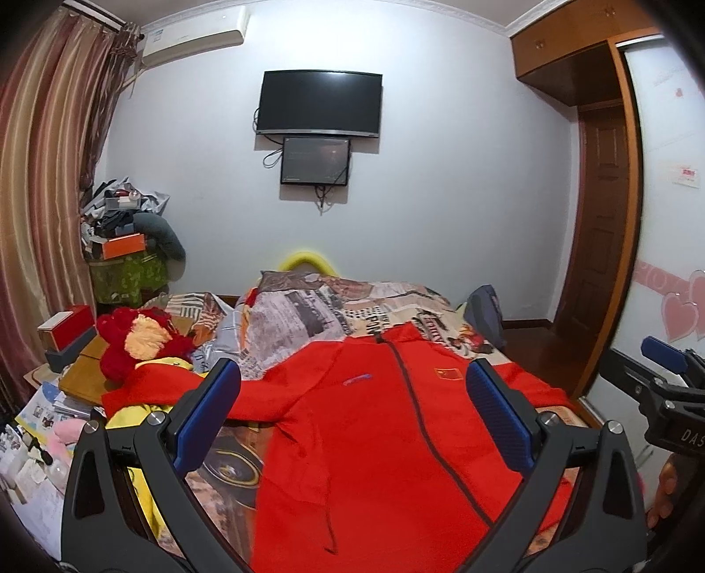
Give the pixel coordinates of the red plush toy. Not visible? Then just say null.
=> <141, 339>
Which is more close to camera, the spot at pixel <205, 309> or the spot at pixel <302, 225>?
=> Should be the spot at pixel <205, 309>.
